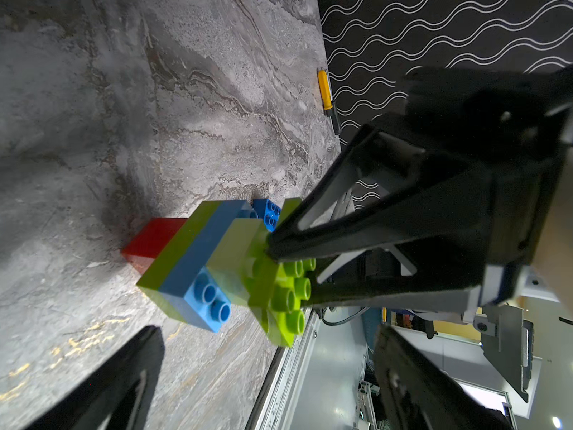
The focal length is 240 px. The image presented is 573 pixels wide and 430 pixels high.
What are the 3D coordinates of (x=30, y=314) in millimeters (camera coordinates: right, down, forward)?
(-127, 46, 113)

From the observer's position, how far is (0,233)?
0.102 meters

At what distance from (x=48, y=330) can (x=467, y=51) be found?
72.1 cm

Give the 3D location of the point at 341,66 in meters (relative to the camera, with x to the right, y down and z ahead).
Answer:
(0.138, -0.354, 0.604)

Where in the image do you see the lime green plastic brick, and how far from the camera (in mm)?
(283, 317), 107 mm

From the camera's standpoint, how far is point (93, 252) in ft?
0.449

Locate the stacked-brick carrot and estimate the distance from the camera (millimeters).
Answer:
(191, 257), 123 millimeters

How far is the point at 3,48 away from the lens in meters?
0.100

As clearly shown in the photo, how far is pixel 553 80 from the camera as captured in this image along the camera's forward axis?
0.085 metres

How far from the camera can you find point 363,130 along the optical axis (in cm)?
11.8

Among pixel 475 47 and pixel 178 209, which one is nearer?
pixel 178 209

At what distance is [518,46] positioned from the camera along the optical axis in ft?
1.544

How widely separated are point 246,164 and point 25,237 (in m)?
0.195

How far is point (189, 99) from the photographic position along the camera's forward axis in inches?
7.85

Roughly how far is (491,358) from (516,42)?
2.698 ft

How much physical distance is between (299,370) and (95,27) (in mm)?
444

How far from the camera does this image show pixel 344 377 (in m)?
0.643

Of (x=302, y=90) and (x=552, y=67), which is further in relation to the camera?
(x=552, y=67)

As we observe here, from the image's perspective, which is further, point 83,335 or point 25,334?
point 83,335
